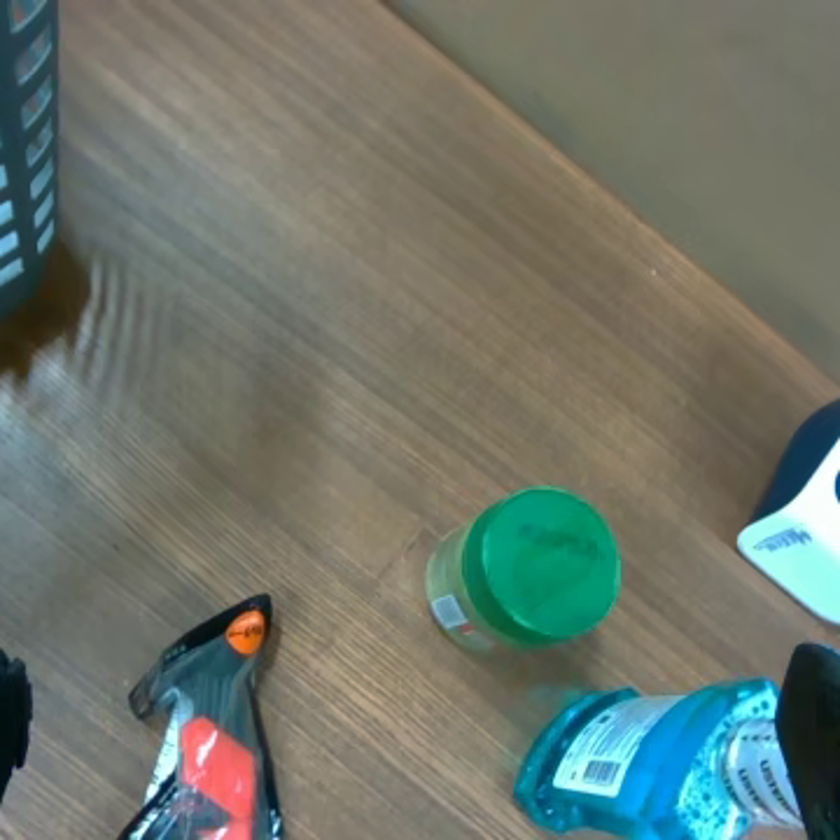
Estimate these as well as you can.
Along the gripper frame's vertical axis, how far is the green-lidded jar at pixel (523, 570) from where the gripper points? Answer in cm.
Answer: You'd move 12.5 centimeters down.
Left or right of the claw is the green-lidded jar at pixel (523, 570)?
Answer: Looks like right.
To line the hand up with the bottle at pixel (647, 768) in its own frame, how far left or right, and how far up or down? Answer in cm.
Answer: Move the gripper 9.1 centimeters to the right and 16.6 centimeters down.
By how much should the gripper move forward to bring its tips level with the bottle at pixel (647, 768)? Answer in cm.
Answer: Roughly 12.4 centimeters ahead of the tips.
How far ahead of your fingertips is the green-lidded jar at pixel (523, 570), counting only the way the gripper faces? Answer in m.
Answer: 0.190 meters along the approach axis.
